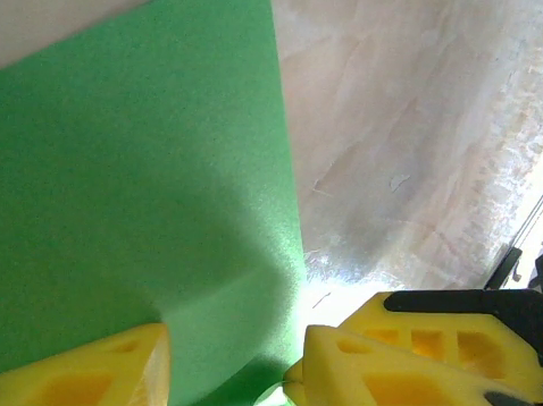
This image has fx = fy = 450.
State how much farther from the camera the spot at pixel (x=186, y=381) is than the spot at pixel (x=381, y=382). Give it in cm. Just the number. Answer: 3.1
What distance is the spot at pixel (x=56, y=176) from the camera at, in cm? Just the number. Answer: 6.2
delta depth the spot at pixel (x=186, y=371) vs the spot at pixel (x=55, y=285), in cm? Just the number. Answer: 3.5
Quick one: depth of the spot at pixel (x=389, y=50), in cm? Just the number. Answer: 12.5
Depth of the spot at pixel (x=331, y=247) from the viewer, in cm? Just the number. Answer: 14.3
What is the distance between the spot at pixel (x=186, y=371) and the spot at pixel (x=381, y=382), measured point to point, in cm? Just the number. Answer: 4.8
